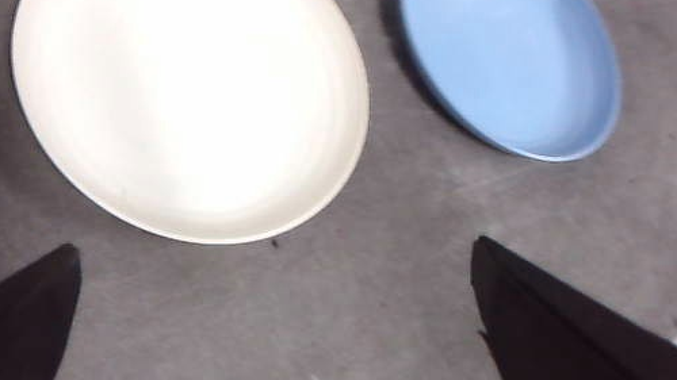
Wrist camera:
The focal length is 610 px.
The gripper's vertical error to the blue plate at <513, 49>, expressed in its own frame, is 54 mm down.
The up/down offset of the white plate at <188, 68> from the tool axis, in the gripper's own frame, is 33 mm down.
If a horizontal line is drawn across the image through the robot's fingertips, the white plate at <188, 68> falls above it.
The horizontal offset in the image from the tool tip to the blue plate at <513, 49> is 185 mm right.
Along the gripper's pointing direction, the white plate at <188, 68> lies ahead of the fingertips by 243 mm.
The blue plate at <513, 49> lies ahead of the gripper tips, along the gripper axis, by 368 mm.
